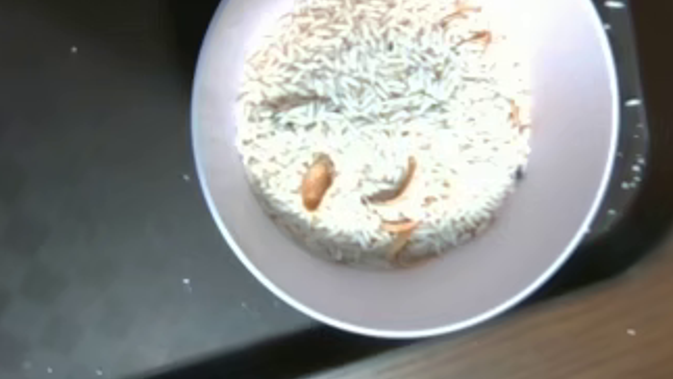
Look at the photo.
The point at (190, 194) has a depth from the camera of 22 centimeters.
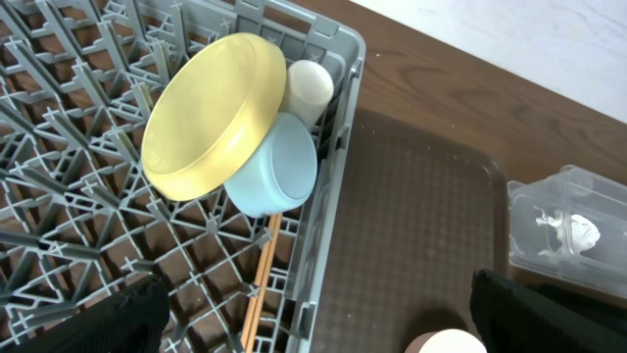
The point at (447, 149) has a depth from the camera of 51 centimeters.
